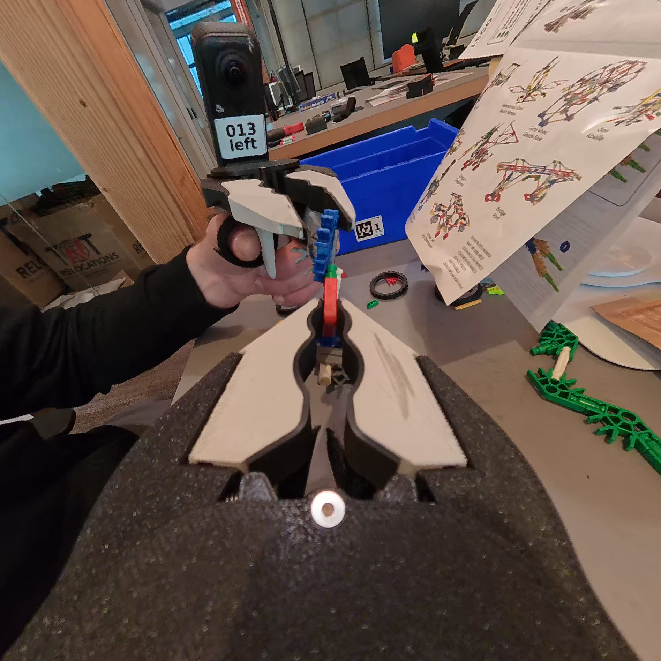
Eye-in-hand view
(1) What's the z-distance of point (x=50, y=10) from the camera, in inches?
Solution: It's roughly 19.2 in from the lens.
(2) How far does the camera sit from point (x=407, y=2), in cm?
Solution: Roughly 424.9 cm.
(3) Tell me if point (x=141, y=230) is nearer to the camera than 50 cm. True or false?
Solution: False
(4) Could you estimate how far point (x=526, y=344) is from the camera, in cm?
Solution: It's 23.3 cm away.
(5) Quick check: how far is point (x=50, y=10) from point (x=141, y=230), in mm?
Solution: About 388 mm.
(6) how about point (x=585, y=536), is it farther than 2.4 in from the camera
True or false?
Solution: True
